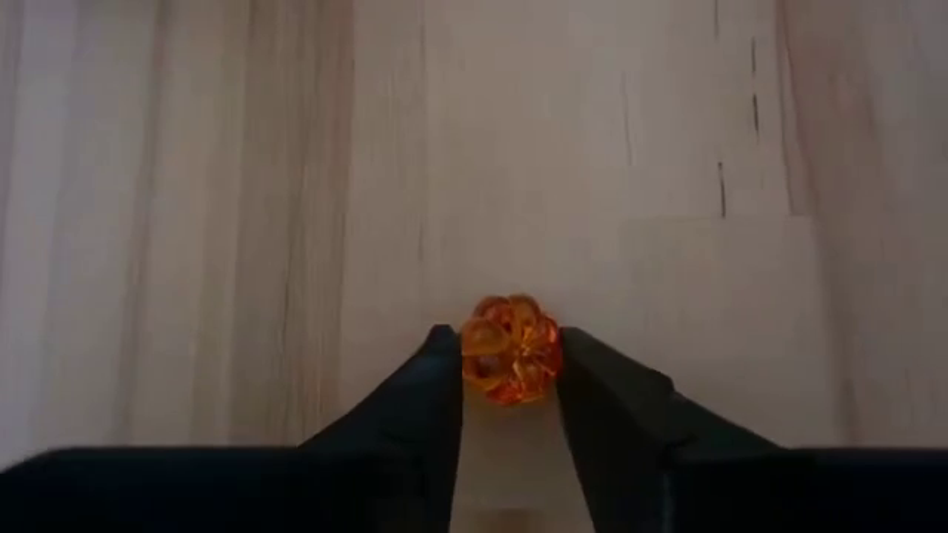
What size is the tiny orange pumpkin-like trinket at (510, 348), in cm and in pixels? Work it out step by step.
Real size ≈ 2.1 cm
Edge pixels: (509, 296), (513, 404)
Size in the image = sqrt((513 - 509)^2 + (404 - 296)^2) = 108 px
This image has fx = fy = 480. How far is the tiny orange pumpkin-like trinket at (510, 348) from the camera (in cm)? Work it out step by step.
Distance from the camera = focal length * real size / size in the image = 480 * 2.1 / 108 = 9.3 cm
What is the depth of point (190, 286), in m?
0.108
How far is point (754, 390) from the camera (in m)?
0.104
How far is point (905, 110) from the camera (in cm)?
11.2
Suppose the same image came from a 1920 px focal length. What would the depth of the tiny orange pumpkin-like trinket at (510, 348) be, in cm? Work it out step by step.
Distance from the camera = focal length * real size / size in the image = 1920 * 2.1 / 108 = 37.3 cm
